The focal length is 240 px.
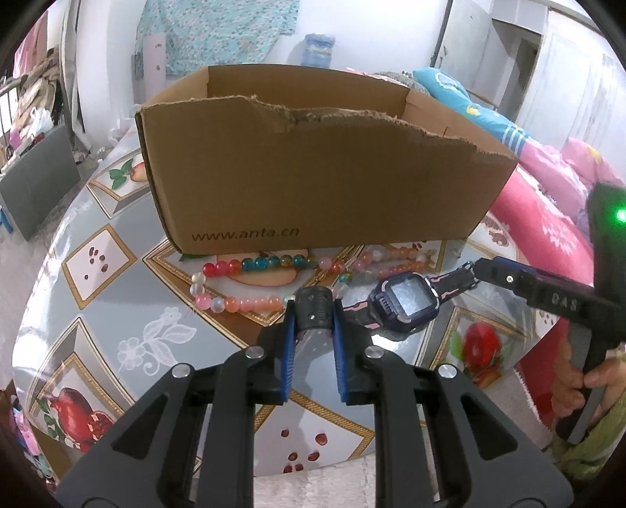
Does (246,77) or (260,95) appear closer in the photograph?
(246,77)

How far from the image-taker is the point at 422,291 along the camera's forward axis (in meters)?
0.163

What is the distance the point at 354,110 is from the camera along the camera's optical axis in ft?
1.038

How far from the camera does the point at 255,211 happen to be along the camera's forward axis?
151 millimetres

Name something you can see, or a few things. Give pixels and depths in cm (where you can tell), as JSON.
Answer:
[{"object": "patterned tablecloth", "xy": [98, 351]}, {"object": "cardboard box", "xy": [313, 168], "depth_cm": 13.4}, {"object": "watch", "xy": [404, 299], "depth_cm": 15.7}]

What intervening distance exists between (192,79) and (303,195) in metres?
0.159

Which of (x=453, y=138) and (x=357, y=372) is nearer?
(x=357, y=372)

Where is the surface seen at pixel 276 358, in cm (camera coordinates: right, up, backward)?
(-1.3, -3.7, -7.5)

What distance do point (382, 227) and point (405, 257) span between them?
38mm

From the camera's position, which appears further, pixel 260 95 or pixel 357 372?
pixel 260 95

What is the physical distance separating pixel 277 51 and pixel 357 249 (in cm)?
217.8

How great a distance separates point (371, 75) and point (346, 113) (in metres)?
0.931

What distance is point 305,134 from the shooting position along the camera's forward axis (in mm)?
117

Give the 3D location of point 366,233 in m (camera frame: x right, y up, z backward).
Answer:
(0.041, 0.012, -0.193)

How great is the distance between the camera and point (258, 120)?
0.106 m

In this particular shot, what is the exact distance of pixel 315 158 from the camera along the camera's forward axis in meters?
0.129

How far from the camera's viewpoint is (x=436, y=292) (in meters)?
0.164

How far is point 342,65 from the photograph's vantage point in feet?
5.516
